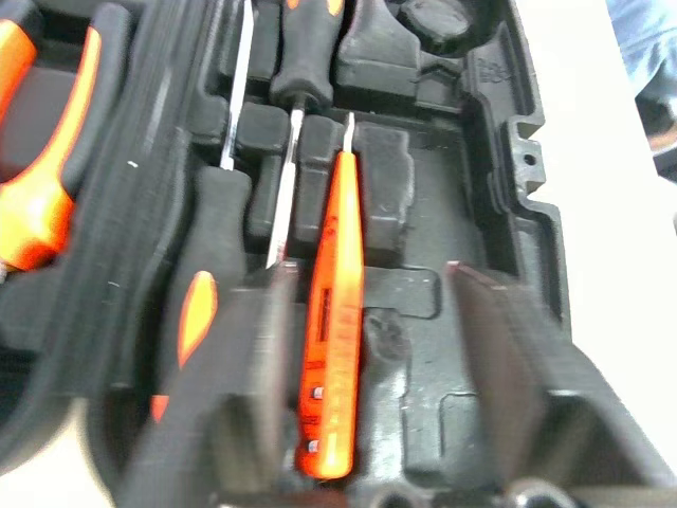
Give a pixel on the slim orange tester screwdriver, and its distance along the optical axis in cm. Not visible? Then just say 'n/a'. [333, 338], 12 cm
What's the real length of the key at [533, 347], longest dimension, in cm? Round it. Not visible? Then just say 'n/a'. n/a
